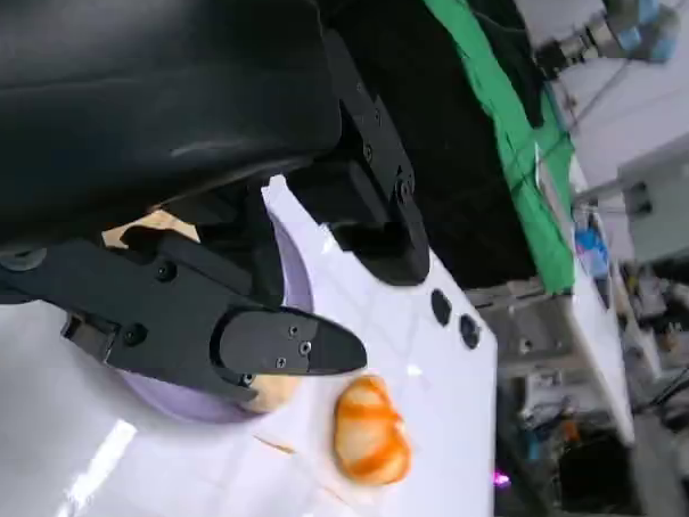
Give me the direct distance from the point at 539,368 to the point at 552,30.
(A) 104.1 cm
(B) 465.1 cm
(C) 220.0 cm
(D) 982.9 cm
A
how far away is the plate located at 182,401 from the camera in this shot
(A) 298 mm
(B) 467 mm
A
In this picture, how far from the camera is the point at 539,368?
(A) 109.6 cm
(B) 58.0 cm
A
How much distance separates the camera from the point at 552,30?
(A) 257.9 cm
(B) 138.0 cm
B
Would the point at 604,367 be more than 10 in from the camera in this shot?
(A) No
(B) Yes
B
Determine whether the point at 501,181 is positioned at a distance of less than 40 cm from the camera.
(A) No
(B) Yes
A
